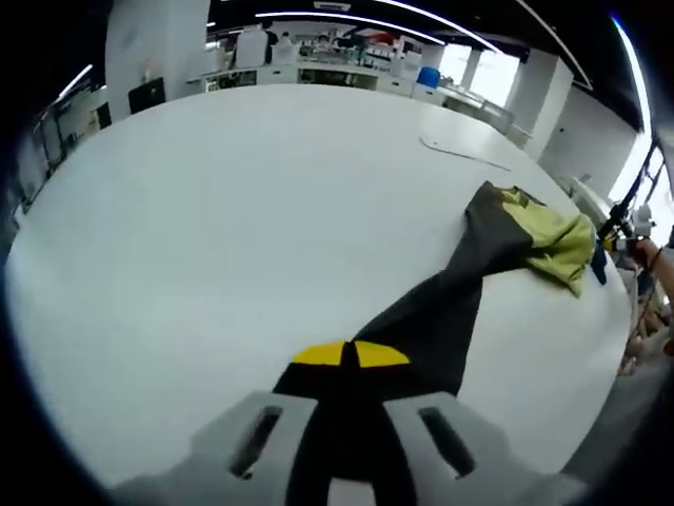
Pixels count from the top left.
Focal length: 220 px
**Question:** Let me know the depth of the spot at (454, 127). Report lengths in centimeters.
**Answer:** 60.9 cm

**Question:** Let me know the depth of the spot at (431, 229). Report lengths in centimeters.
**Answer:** 23.7 cm

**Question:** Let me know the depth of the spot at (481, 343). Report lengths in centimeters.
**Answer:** 15.4 cm

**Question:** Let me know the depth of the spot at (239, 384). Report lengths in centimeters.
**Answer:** 11.3 cm

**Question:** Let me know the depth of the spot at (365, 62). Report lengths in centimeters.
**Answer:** 404.5 cm

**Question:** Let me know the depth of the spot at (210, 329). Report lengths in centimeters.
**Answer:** 13.2 cm

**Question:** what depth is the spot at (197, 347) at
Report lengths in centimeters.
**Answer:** 12.1 cm

